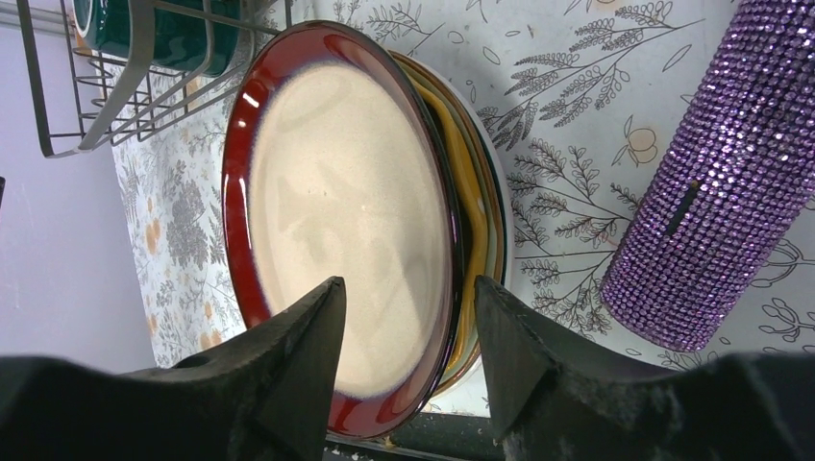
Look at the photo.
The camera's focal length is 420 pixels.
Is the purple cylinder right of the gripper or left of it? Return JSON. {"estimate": "right"}
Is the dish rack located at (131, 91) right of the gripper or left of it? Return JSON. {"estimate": "left"}
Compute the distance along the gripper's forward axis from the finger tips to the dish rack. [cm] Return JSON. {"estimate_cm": 13.4}
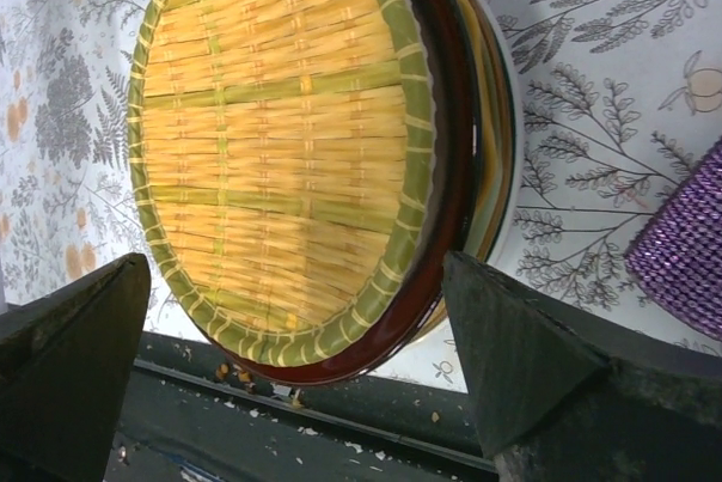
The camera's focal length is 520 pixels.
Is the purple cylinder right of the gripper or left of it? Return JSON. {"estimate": "right"}
